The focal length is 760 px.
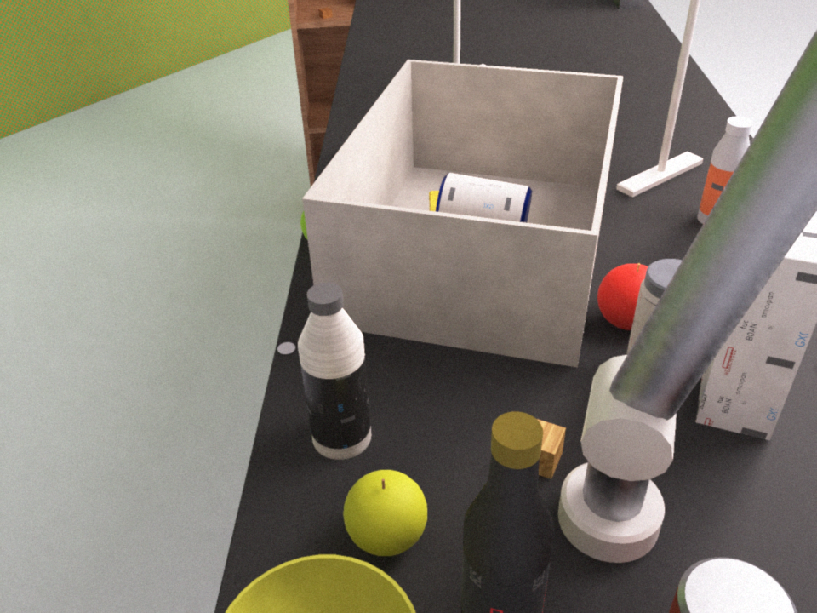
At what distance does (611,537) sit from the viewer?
616 mm

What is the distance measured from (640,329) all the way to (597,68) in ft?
2.913

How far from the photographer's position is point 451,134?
1.132 metres

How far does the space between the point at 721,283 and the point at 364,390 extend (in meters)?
0.344

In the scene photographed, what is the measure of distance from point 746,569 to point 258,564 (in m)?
0.381

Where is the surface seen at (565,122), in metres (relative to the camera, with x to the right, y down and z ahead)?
(0.222, -0.260, 1.072)

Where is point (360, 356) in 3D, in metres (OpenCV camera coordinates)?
(-0.043, 0.044, 0.672)

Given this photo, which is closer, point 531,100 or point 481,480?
point 481,480

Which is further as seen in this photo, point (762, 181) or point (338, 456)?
point (338, 456)

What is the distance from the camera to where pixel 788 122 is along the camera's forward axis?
40.2cm

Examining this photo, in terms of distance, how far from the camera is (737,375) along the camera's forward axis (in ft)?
2.309

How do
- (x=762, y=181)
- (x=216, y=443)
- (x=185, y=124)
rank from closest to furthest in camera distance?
(x=762, y=181), (x=216, y=443), (x=185, y=124)

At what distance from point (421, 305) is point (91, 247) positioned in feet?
6.355

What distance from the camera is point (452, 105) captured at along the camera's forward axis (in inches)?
43.43

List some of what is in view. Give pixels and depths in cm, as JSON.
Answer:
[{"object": "can", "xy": [483, 198], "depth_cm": 92.2}, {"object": "coin", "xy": [286, 348], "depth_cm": 85.7}]

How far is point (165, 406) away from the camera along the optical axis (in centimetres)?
188.0

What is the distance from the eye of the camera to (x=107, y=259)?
239.7 cm

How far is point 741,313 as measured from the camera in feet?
1.579
